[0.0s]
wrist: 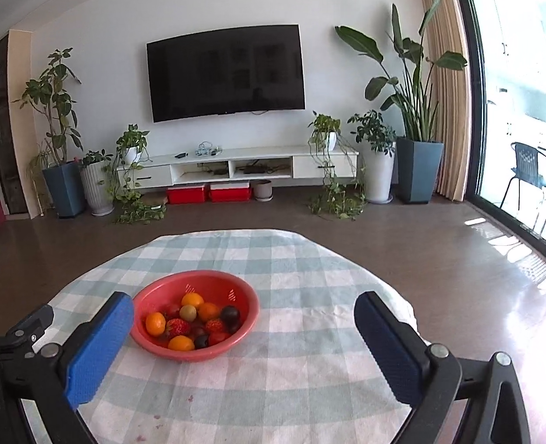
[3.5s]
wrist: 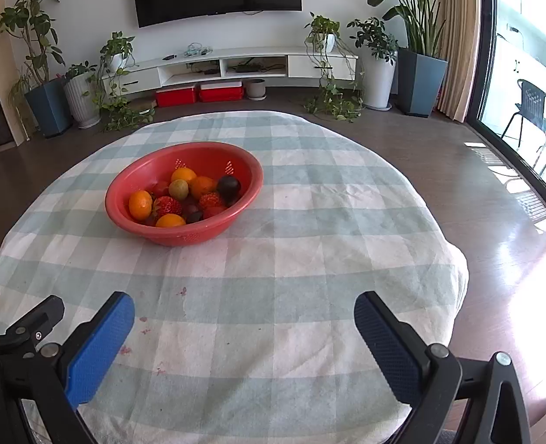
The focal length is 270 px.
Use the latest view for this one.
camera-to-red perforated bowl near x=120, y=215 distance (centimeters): 25.4
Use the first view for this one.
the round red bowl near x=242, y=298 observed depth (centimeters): 40.2
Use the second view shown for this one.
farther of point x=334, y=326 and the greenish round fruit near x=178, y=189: greenish round fruit near x=178, y=189
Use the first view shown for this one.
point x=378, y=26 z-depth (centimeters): 183.9
